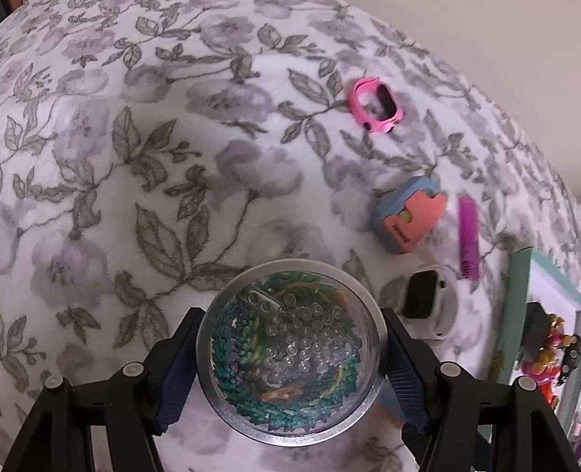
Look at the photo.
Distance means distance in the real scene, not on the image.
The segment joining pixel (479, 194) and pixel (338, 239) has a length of eighteen centimetres.
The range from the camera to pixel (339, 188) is twenty-two centimetres.
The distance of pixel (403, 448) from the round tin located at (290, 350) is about eighteen centimetres.
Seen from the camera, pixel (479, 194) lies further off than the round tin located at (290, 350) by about seventeen centimetres.
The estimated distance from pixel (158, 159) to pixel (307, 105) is fourteen centimetres.
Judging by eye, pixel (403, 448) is seventeen centimetres from the camera.
